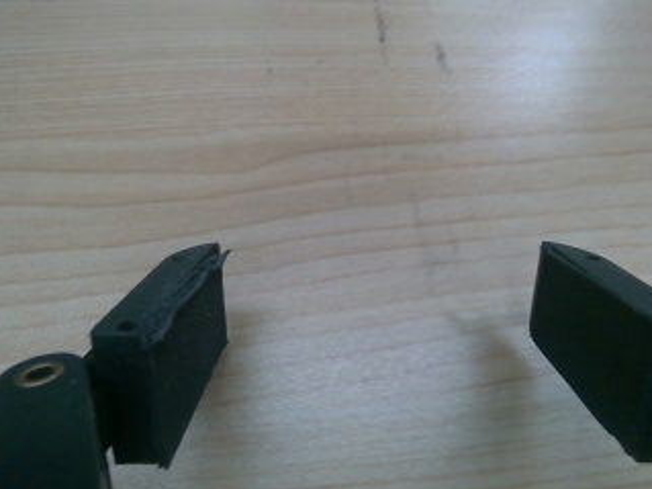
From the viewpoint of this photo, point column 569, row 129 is 0.15 metres away.
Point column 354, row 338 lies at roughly 0.11 metres from the camera.
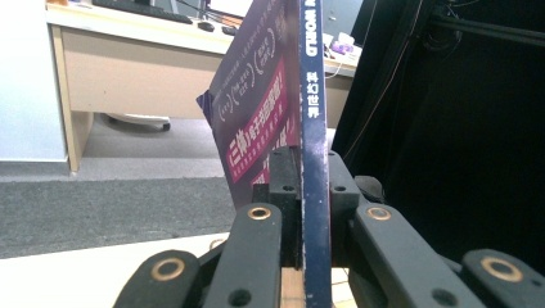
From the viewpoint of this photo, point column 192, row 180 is 1.54 metres away.
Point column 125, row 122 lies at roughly 1.87 metres from the camera.
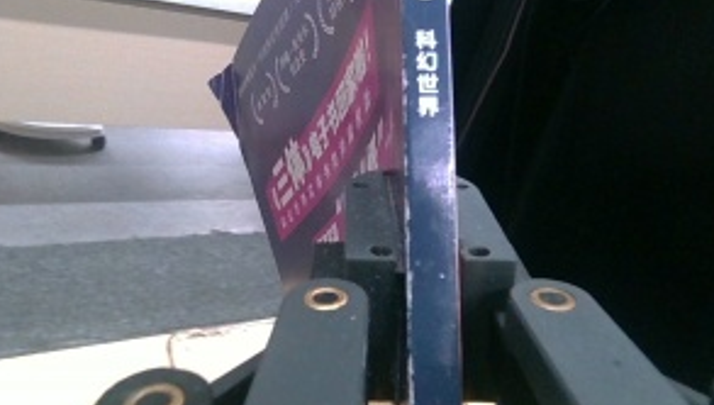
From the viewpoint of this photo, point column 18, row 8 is 1.16 metres away.
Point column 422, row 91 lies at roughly 0.08 metres from the camera.
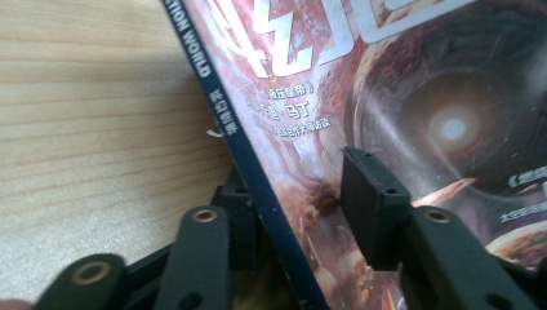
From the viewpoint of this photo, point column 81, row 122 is 0.10 metres away.
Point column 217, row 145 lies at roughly 0.13 metres from the camera.
